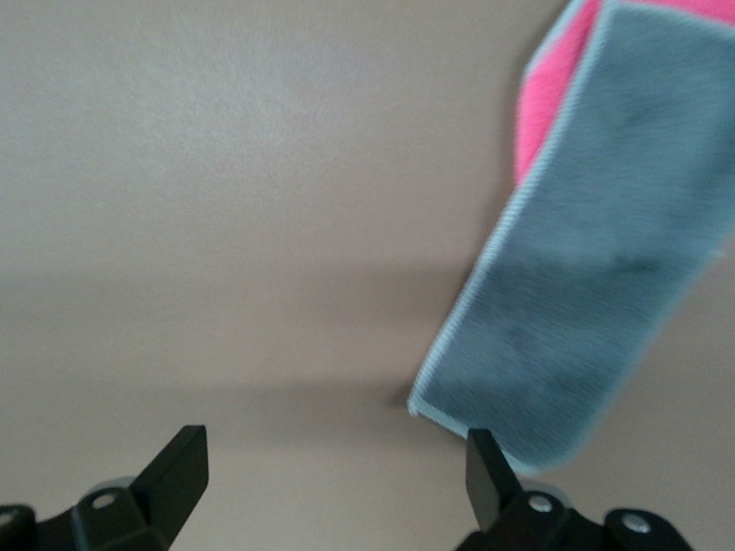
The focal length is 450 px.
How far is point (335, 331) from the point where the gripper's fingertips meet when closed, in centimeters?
8.3

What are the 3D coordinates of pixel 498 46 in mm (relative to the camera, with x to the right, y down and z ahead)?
(61, -110, 210)

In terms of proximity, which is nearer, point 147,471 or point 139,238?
point 147,471

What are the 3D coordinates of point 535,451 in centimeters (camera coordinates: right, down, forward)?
(8.9, 9.4, 23.8)

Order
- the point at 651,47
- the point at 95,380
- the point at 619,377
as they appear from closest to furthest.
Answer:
the point at 651,47, the point at 619,377, the point at 95,380

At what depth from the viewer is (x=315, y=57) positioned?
21.4cm

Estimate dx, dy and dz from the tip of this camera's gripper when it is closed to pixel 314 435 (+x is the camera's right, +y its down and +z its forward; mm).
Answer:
(-21, 30, 87)

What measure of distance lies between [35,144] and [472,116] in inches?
8.77

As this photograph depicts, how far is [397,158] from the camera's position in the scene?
0.223 m

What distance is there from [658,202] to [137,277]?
0.883 feet

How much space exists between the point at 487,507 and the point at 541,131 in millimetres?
170

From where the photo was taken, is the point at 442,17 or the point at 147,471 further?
the point at 442,17

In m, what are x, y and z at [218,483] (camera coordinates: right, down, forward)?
(-0.089, 0.121, 0.258)

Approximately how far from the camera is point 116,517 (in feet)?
0.328

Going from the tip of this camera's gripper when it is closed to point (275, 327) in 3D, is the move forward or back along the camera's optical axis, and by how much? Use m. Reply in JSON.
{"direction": "forward", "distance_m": 0.077}

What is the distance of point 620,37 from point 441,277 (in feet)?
0.457

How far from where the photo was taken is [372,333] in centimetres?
23.9

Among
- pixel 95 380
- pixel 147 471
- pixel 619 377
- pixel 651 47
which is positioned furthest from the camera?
pixel 95 380

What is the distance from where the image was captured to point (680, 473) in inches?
9.63

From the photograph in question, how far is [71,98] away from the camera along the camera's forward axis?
22.2 cm

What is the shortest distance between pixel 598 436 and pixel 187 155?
266 mm

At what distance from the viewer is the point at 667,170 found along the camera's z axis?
212 mm

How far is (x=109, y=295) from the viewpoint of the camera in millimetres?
240

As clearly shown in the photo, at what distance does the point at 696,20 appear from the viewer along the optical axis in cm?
20.2

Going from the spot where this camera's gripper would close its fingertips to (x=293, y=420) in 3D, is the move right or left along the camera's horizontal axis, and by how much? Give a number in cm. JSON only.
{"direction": "left", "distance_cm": 3.3}

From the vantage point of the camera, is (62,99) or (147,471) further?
(62,99)

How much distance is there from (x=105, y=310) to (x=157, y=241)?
0.050 metres
